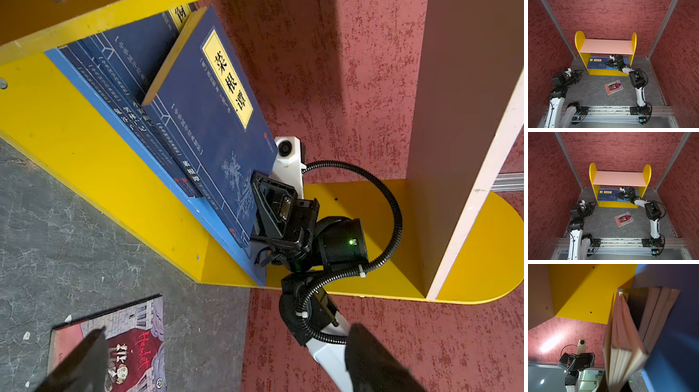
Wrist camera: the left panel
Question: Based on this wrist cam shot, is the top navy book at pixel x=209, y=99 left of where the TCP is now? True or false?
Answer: true

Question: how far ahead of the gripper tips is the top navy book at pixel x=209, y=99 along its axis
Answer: about 21 centimetres

